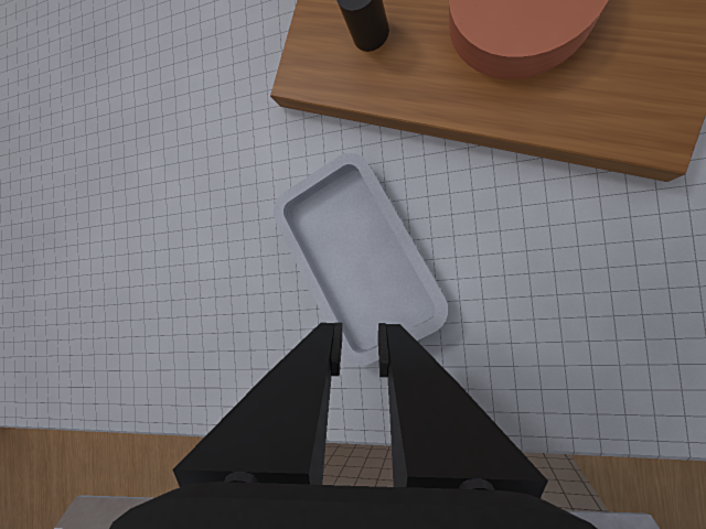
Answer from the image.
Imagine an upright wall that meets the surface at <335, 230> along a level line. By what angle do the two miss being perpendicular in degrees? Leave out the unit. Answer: 0
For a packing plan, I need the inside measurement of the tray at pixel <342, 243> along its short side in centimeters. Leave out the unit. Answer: 3.8
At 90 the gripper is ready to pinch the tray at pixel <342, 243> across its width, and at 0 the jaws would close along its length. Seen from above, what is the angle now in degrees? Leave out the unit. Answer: 60
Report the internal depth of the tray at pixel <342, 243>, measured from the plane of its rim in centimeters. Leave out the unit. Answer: 0.8
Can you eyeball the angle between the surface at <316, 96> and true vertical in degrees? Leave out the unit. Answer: 90
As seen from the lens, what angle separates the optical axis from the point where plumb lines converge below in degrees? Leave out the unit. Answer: 16
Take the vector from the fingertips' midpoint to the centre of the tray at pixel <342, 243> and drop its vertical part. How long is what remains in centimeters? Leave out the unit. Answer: 2.7
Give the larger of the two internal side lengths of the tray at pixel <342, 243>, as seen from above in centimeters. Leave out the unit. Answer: 7.2
